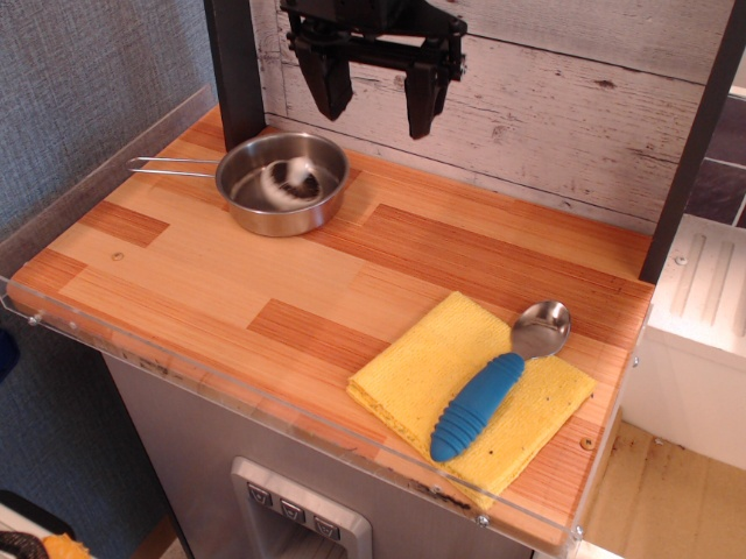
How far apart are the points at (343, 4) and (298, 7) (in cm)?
3.4
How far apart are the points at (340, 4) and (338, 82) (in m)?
0.063
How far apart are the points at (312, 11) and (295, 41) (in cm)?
2.5
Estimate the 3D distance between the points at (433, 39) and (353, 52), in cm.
5.0
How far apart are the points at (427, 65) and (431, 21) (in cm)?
2.2
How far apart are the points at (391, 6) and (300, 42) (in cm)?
5.7
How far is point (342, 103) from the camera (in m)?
0.422
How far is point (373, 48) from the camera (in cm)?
37.5
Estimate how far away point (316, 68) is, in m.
0.387
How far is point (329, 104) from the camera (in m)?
0.407
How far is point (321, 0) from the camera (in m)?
0.376
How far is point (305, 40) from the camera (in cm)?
38.0
